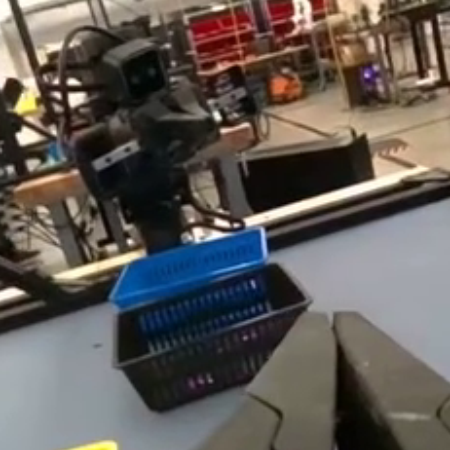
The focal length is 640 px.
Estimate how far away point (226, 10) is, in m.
4.94
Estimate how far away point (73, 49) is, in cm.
63.3
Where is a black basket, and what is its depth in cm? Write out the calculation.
Position in the image: (168, 351)
Opposite edges: (120, 369), (307, 306)
Apparent size = √((307 - 120)² + (369 - 306)²) = 197 px
True size ≈ 14.3 cm
Depth = focal length × true size / apparent size = 640 × 14.3 / 197 = 46.5 cm
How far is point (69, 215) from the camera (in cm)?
207.1
